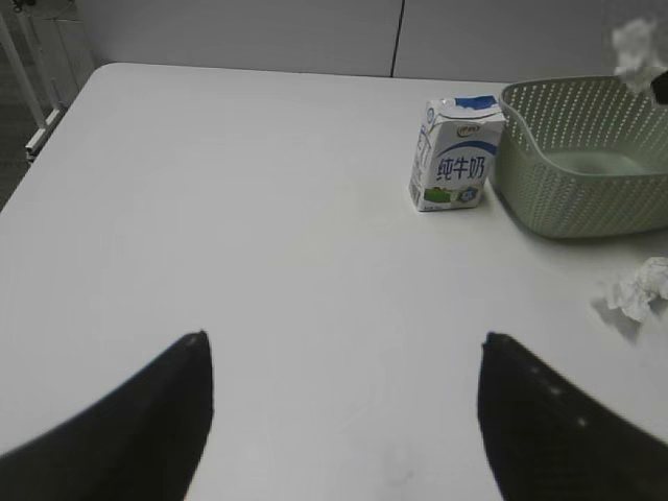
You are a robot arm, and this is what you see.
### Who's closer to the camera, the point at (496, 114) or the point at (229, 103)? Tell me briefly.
Closer: the point at (496, 114)

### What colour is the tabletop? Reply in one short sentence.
The tabletop is white.

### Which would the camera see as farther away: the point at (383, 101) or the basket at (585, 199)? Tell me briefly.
The point at (383, 101), I'd say.

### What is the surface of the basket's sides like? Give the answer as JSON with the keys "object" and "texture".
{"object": "basket", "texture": "covered in small holes, like a mesh"}

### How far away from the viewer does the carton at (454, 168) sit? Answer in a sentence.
I'd say 18.1 inches.

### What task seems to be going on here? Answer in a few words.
Putting crumpled tissues into a basket.

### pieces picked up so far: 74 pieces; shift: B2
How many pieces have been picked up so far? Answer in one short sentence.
So far, 74 pieces have been picked up.

